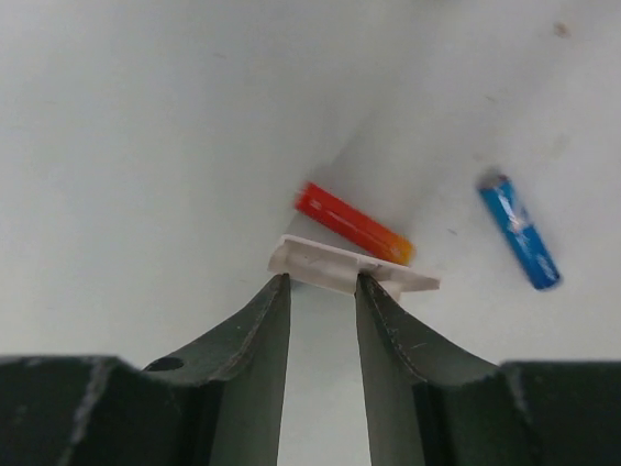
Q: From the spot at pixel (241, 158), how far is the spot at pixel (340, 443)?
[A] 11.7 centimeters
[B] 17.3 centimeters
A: [A] 11.7 centimeters
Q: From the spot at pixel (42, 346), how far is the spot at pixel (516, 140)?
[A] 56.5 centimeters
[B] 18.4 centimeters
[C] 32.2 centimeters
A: [B] 18.4 centimeters
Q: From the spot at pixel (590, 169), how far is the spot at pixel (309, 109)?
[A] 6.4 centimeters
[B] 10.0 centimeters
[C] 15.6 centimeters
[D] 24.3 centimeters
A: [B] 10.0 centimeters
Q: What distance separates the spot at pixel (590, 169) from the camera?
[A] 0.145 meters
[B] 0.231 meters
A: [A] 0.145 meters
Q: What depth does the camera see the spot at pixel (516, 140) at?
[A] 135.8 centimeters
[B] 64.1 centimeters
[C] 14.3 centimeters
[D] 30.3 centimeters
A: [C] 14.3 centimeters
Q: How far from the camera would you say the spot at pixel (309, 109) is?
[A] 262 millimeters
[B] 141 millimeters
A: [B] 141 millimeters
